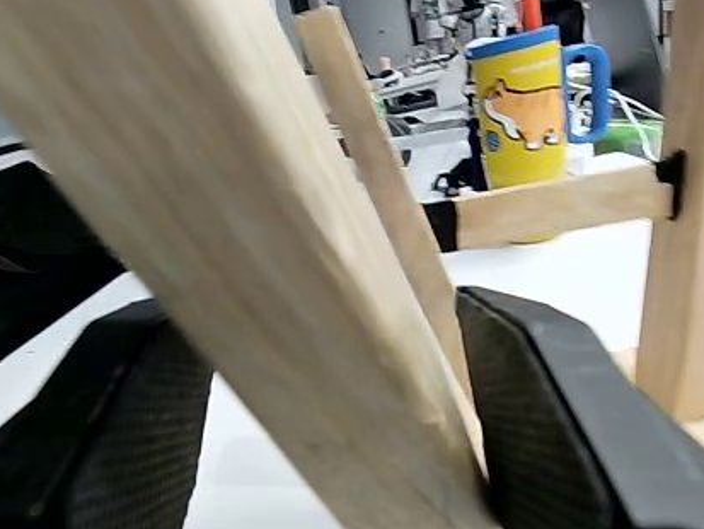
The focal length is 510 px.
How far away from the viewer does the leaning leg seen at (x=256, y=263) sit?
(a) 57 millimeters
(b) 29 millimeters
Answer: a
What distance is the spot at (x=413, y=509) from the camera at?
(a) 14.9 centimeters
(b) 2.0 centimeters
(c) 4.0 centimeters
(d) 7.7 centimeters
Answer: d
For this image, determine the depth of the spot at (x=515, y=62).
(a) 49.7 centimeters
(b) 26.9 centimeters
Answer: a
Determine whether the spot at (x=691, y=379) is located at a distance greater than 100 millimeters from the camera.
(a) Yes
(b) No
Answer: a
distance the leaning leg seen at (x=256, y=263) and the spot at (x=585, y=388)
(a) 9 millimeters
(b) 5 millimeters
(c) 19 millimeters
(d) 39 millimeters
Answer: d
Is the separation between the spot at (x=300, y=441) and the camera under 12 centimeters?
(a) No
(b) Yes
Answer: b
